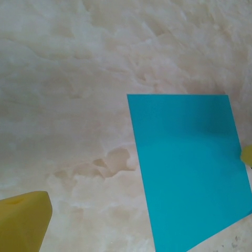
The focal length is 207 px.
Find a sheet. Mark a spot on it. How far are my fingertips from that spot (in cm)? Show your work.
Where the fingertips would meet: pixel (153, 203), depth ≈ 9.4 cm
Sheet: pixel (189, 168), depth ≈ 26.7 cm
Forward = object depth - fingertip depth = 26.7 - 9.4 = 17.3 cm
Right of the fingertips ≈ 4.8 cm
Down from the fingertips ≈ 1.8 cm
Total distance = sqrt(forward^2 + right^2 + down^2) = sqrt(17.3^2 + 4.8^2 + 1.8^2) = 18.0 cm
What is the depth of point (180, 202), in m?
0.248
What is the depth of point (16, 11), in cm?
19.3
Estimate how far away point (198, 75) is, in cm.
31.5
